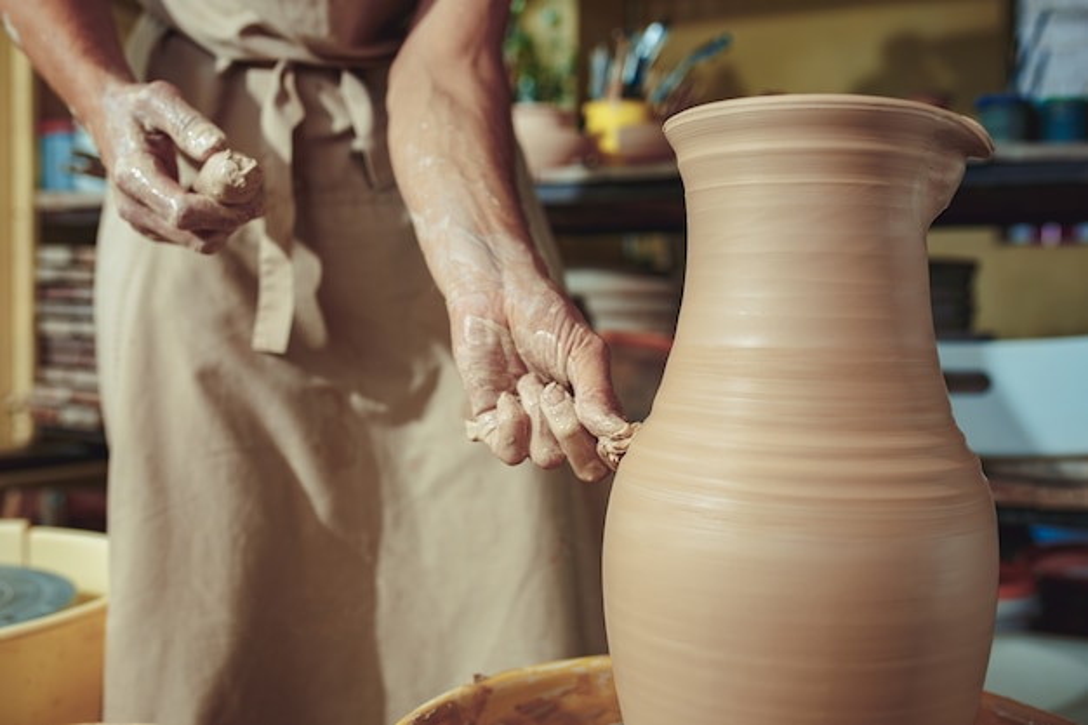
If you measured from the camera, how much farther would the yellow cup at column 614, row 120 be than the apron tie at column 277, row 214?
2.9 ft
The vase rim is how far from the camera?
2.7 ft
is pixel column 704, row 480 nearer to camera compared to pixel column 244, row 472
Return a boolean.
true
How distant is the yellow cup at column 614, row 120 from the apron tie at column 277, row 214?
3.1 ft
What is the direct line distance between pixel column 207, row 399 and the vase rim at column 831, row 103?
1.9 ft
From this vantage point, how far off is pixel column 308, row 503?
4.1 ft
Give me the depth of pixel column 207, row 399.
4.0 ft
